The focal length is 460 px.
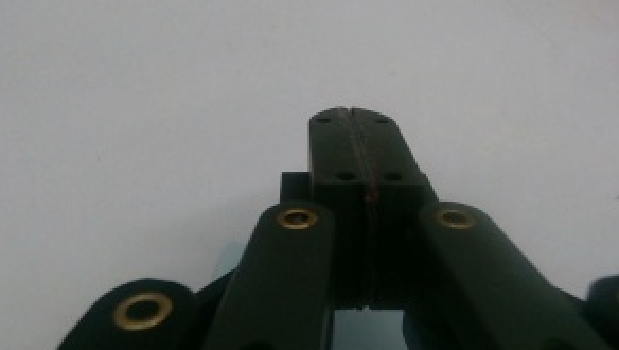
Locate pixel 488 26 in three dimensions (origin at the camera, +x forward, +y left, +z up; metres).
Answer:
(0.198, -0.078, 0.065)

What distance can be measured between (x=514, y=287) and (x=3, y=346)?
131 millimetres

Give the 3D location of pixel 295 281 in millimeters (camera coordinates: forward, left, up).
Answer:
(64, 2, -15)

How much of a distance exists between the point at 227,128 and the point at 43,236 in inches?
2.68

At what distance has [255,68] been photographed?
185mm

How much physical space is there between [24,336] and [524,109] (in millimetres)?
179

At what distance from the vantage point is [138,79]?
0.598 feet

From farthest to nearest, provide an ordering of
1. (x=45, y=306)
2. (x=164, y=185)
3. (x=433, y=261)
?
(x=164, y=185)
(x=45, y=306)
(x=433, y=261)

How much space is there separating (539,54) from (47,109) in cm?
19.5

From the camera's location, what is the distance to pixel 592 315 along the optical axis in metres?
0.061

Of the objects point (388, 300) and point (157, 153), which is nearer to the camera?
point (388, 300)

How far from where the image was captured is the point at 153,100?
176mm

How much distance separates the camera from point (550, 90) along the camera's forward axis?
0.176 m

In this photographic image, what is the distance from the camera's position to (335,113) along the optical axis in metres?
0.120

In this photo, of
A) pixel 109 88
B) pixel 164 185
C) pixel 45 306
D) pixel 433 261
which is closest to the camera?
pixel 433 261

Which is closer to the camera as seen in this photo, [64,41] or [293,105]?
[293,105]

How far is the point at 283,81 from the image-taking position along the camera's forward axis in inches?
7.12

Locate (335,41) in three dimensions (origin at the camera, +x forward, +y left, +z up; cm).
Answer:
(19.4, -1.1, 5.6)

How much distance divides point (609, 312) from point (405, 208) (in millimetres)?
36

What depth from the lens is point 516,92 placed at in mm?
175

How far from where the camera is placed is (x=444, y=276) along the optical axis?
68 millimetres

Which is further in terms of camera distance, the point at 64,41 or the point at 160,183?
the point at 64,41

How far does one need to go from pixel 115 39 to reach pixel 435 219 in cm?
17.0
